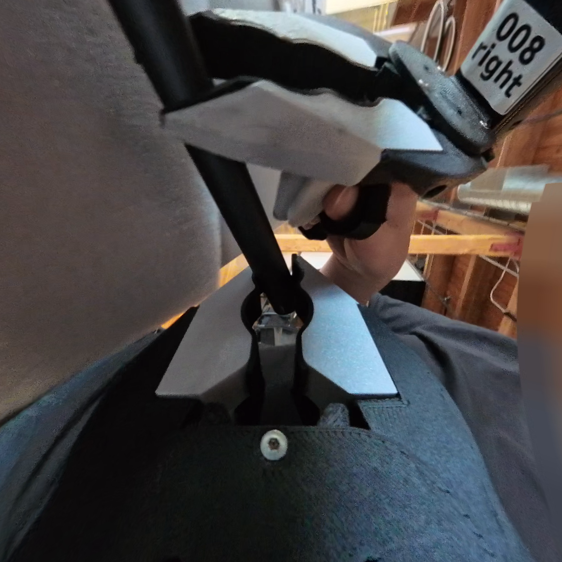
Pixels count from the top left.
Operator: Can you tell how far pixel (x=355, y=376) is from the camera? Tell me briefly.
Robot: The range from the camera to pixel (x=355, y=376) is 68 millimeters.
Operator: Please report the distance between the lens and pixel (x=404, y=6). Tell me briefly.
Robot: The camera is separated from pixel (x=404, y=6) by 4697 millimeters.
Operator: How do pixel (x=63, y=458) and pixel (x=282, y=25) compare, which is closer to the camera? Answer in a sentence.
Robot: In this photo, of pixel (x=63, y=458) and pixel (x=282, y=25), the one closer to the camera is pixel (x=282, y=25).
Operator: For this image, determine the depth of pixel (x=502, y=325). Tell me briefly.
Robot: Pixel (x=502, y=325) has a depth from the camera of 2684 millimeters.
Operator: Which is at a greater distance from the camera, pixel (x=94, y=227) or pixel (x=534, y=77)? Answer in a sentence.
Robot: Between pixel (x=534, y=77) and pixel (x=94, y=227), the one that lies farther from the camera is pixel (x=534, y=77).
